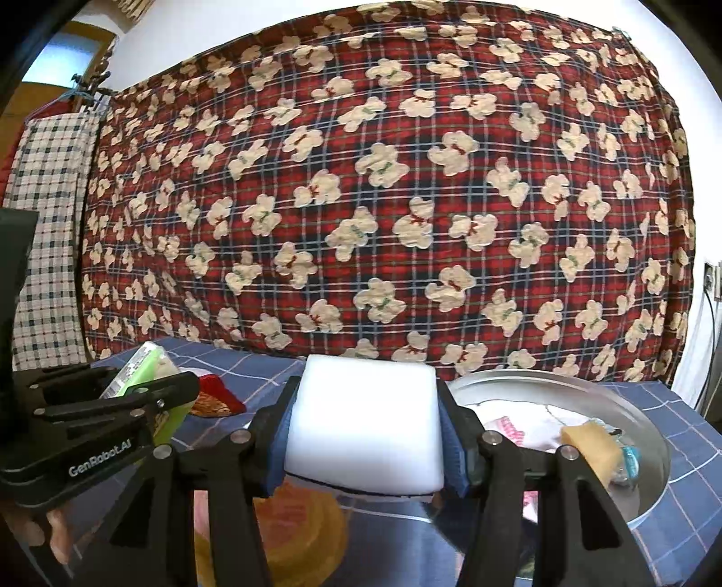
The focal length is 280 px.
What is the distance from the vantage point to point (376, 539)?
0.511 feet

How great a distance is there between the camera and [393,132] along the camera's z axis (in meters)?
0.359

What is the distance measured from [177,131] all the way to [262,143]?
28.9cm

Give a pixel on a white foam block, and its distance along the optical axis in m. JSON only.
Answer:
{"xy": [363, 420], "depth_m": 0.095}

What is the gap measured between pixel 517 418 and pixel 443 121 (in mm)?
439

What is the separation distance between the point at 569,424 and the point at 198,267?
0.670m

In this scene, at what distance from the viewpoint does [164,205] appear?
18.12 inches

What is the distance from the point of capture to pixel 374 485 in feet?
0.257

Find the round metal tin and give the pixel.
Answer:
(648, 459)

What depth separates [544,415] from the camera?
11.91 inches

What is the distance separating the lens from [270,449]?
0.074 metres

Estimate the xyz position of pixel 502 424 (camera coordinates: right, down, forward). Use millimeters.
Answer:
(136, 111, 231)

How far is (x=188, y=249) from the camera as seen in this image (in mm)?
465

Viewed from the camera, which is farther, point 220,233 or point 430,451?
point 220,233

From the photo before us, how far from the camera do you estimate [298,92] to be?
0.386 m

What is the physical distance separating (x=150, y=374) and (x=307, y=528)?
0.407ft

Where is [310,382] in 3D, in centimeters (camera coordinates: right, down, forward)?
(-2.1, 2.8, 10.6)

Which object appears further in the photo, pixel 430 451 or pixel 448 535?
pixel 448 535
